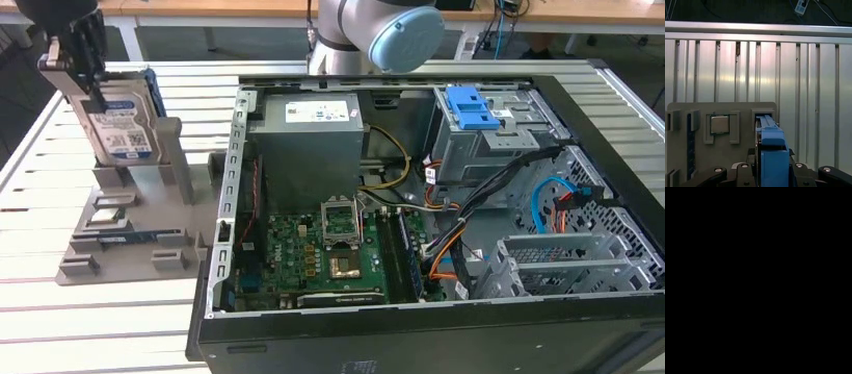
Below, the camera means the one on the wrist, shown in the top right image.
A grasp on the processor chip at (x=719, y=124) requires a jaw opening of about 3.2 centimeters.
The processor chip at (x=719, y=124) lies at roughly 28.2 centimeters from the camera.
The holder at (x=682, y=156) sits 28.7 centimeters from the camera.
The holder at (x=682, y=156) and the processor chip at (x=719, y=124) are 9.4 centimeters apart.
